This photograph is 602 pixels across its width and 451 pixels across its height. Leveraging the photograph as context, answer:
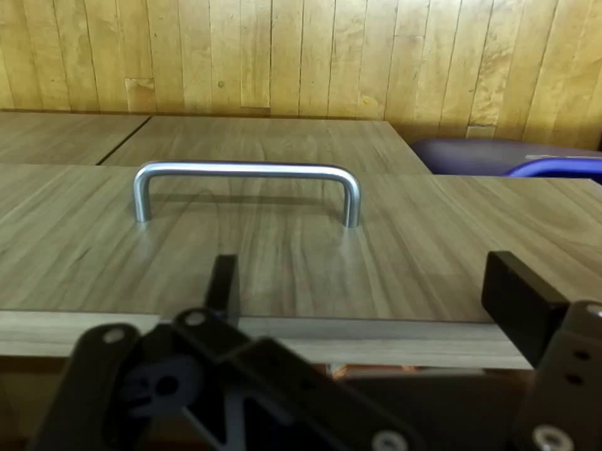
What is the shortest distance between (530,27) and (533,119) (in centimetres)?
17.5

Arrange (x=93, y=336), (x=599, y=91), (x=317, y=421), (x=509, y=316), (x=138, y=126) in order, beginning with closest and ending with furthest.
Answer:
(x=317, y=421) → (x=93, y=336) → (x=509, y=316) → (x=138, y=126) → (x=599, y=91)

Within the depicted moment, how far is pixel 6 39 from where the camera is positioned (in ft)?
2.694

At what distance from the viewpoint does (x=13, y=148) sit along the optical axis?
23.76 inches

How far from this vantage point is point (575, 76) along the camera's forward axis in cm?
90.3

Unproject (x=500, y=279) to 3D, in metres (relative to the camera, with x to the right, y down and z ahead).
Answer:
(0.065, 0.018, 0.154)

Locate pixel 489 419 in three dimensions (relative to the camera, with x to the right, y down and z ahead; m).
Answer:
(0.035, 0.036, 0.088)

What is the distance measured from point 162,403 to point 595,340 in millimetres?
101

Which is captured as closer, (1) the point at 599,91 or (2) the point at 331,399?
(2) the point at 331,399

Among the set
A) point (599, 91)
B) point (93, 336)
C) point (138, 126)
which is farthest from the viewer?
point (599, 91)

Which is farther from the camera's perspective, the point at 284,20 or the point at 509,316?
the point at 284,20

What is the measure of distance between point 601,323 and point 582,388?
0.036m

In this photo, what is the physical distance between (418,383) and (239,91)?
847 millimetres

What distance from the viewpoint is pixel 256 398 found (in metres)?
0.087

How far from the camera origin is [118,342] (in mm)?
103

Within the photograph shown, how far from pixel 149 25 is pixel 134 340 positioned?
851 millimetres

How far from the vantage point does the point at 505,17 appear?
2.784 feet

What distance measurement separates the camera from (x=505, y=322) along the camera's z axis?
0.496ft

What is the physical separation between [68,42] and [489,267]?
0.901m

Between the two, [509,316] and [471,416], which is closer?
[471,416]

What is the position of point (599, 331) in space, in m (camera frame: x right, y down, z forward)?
(0.071, 0.025, 0.114)

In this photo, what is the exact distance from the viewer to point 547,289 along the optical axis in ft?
0.441

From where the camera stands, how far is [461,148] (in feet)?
2.474
